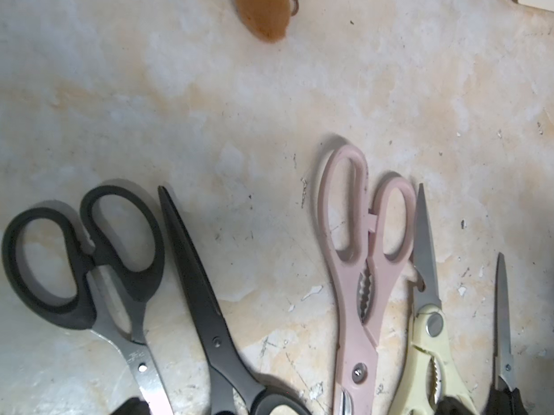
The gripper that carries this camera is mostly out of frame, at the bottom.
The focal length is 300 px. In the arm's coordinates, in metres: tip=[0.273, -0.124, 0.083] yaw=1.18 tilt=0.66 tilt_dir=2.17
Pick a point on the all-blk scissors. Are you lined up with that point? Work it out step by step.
All-blk scissors: at (217, 343)
Where the gripper would land if it went straight down: (248, 351)
Offset right in the picture ≈ -0.017 m
Offset up in the picture ≈ 0.008 m
Picture right, in the arm's axes = (cos(yaw), sin(yaw)) = (cos(1.18), sin(1.18)) = (0.381, 0.925)
Picture up, in the arm's axes = (-sin(yaw), cos(yaw)) = (-0.925, 0.381)
Move = offset right × picture right + offset up × picture up = -0.017 × (0.381, 0.925) + 0.008 × (-0.925, 0.381) = (-0.014, -0.013) m
Target = tip + move = (0.273, -0.124) + (-0.014, -0.013) = (0.259, -0.137) m
Distance to move = √((-0.014)² + (-0.013)²) = 0.019 m
Lined up (within 0.02 m)? 0.019 < 0.02, so yes
